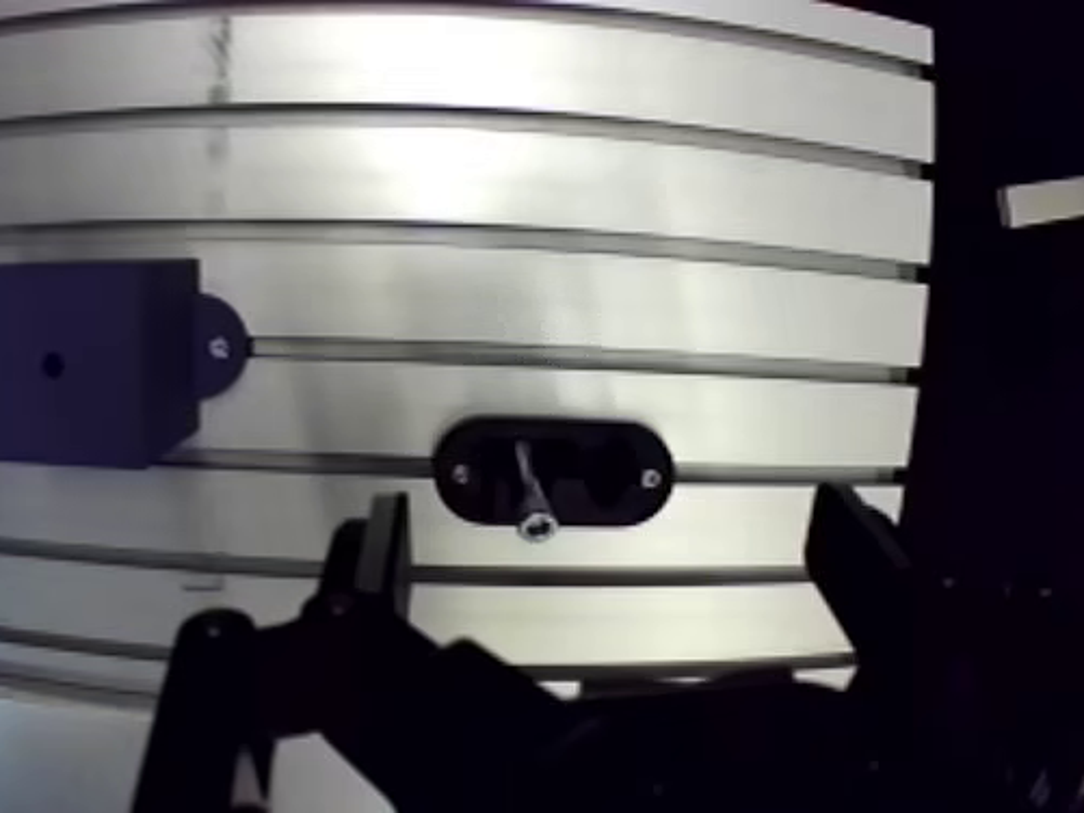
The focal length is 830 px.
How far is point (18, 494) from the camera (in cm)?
35.5
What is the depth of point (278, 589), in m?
0.369
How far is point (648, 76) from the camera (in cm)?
32.9
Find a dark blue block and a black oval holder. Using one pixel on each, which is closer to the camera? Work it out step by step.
Dark blue block: at (74, 362), depth ~ 27.4 cm
Black oval holder: at (609, 474), depth ~ 33.2 cm
Compare the depths: 27.4 < 33.2
Closer: dark blue block
